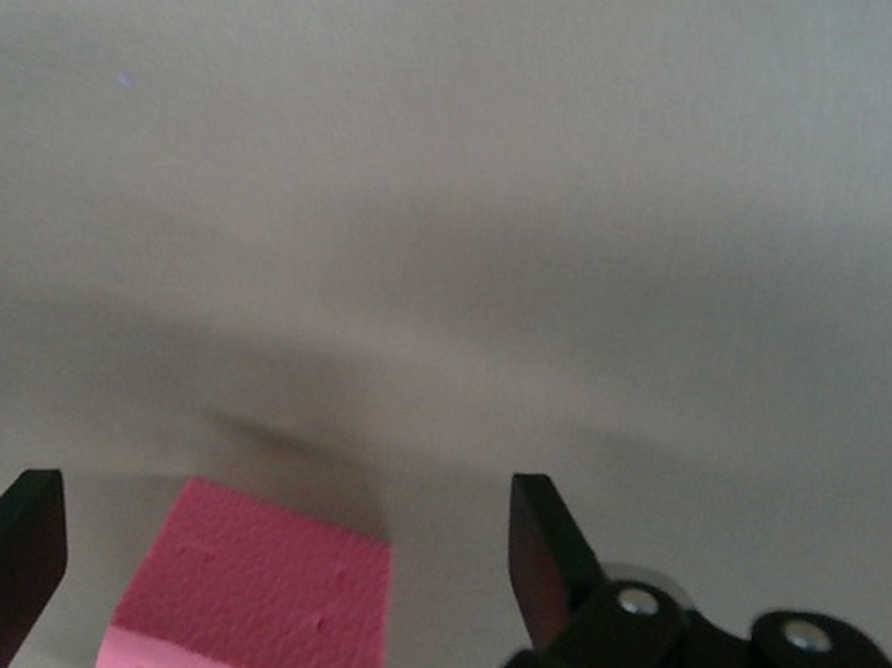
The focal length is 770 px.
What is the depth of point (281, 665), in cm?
16.0
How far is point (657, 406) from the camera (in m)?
0.195
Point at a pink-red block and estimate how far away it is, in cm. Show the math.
Location: (252, 591)
Edges: (129, 585), (390, 585)
Size in the image = 390 - 129 = 261 px
Physical size ≈ 6.5 cm
Distance = focal length * physical size / size in the image = 770 * 6.5 / 261 = 19.2 cm
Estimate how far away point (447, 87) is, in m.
0.185
